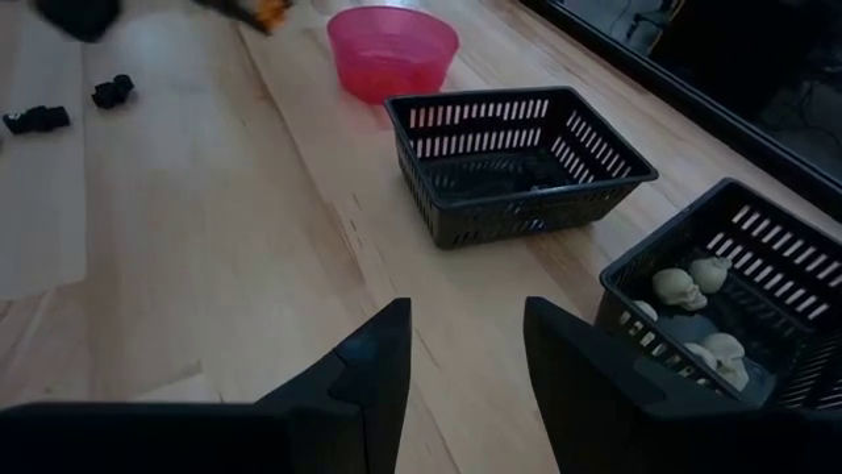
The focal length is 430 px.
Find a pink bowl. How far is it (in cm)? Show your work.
Location: (392, 44)
Opposite edges: (335, 62), (456, 36)
Size in pixels = √((456 − 335)² + (62 − 36)²) = 124 px
True size ≈ 11.2 cm
Distance from the camera = focal length × true size ÷ size in pixels = 430 × 11.2 ÷ 124 = 38.8 cm
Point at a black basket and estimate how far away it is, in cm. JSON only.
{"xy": [519, 165], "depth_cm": 34.2}
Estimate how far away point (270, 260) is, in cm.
25.4
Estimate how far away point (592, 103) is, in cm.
43.5
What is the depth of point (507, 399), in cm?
21.6
